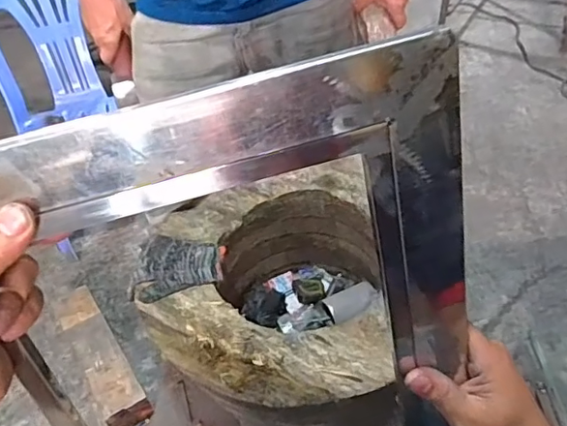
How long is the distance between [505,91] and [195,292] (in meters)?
1.388

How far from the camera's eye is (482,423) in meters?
0.392

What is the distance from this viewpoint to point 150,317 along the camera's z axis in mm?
858

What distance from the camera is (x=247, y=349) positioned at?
813 mm

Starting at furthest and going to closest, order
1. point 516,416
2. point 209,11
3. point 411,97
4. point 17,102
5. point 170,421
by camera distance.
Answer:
point 17,102 → point 170,421 → point 209,11 → point 516,416 → point 411,97

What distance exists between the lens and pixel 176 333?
2.744ft

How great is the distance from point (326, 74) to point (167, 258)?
732 millimetres

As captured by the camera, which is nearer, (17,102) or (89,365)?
(89,365)

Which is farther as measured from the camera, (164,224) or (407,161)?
(164,224)

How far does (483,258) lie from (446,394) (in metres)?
1.036

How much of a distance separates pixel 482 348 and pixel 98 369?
3.172 ft

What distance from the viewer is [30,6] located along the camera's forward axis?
136.9 centimetres

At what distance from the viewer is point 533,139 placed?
163.8cm

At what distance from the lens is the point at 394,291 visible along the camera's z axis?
1.164 feet

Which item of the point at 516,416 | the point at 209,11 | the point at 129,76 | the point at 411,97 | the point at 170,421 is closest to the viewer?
the point at 411,97

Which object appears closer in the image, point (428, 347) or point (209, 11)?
point (428, 347)

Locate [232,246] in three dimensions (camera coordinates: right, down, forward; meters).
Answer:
(-0.099, 0.069, 1.068)

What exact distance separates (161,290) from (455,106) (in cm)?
69.0

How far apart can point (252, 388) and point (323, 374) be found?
0.340 feet

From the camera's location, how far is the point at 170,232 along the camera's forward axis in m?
1.019

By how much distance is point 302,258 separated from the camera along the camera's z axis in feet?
3.880

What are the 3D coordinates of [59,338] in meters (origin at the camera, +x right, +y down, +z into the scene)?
(-0.536, 0.304, 1.303)

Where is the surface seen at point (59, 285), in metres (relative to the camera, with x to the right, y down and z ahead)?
(-0.594, 0.196, 1.454)
